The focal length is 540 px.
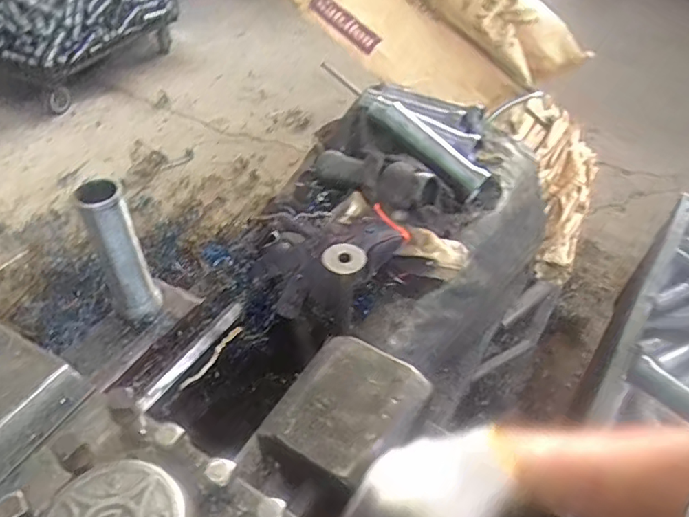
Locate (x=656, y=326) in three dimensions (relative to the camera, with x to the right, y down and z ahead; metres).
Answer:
(0.684, 0.149, 1.195)

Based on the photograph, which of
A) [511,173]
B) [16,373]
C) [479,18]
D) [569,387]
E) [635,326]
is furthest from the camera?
[569,387]

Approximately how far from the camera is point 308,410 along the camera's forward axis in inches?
19.71

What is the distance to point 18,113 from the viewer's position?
2418mm

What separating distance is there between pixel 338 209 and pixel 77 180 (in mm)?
1743

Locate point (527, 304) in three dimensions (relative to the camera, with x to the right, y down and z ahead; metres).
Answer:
(0.379, 0.095, 1.126)

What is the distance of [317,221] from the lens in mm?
772

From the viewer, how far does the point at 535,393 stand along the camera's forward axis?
1.58 meters

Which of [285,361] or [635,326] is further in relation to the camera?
[635,326]

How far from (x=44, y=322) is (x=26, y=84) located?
49.35 inches

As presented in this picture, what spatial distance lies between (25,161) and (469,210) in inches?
82.27

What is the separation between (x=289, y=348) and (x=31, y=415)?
344mm

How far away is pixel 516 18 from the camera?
40.98 inches

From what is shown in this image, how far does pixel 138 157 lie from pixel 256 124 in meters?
0.54

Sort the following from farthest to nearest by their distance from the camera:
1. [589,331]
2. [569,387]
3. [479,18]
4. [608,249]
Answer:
[608,249]
[589,331]
[569,387]
[479,18]

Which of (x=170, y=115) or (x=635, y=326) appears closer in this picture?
(x=635, y=326)

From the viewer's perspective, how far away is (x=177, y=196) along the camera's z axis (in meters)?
2.10

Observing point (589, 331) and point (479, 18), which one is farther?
point (589, 331)

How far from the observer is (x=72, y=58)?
2406 mm

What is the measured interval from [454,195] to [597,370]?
2.249ft

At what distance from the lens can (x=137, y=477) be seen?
331 mm

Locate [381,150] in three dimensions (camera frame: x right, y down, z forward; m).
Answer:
(0.056, -0.165, 0.830)

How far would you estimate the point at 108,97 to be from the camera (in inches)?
99.22
